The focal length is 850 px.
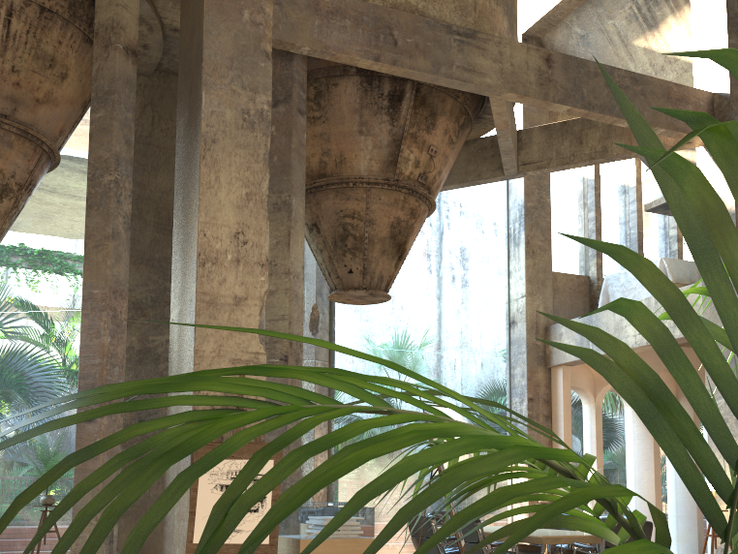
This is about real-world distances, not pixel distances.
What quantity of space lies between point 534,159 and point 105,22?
6126 millimetres

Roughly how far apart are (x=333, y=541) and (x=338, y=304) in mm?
47873

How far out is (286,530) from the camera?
48467mm

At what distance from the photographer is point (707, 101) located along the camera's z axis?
37.5 feet

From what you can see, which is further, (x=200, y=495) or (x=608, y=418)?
(x=608, y=418)

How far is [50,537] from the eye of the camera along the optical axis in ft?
120

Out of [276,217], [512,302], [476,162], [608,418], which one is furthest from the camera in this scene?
[608,418]

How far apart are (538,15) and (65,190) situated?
38.0m

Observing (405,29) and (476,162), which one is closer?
(405,29)

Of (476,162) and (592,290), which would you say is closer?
(476,162)

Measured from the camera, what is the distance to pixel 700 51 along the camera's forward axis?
293 millimetres

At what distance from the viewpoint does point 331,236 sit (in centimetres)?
1078

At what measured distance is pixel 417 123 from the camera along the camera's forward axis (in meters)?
10.6

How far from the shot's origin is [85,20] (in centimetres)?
943

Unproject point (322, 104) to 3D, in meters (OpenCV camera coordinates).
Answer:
(-0.56, -2.02, 10.44)

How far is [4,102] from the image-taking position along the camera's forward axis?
8.96 m

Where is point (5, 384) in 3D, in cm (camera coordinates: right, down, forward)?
(-1646, 483, 3827)

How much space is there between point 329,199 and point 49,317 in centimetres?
4242

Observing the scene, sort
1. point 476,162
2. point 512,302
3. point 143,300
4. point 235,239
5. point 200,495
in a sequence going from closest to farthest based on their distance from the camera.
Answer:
point 200,495, point 235,239, point 143,300, point 476,162, point 512,302

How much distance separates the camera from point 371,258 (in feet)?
35.3

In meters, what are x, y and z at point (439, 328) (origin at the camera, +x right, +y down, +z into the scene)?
(4.72, 3.49, 57.23)

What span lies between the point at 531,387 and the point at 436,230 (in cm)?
4533

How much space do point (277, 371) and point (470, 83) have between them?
9.67 metres
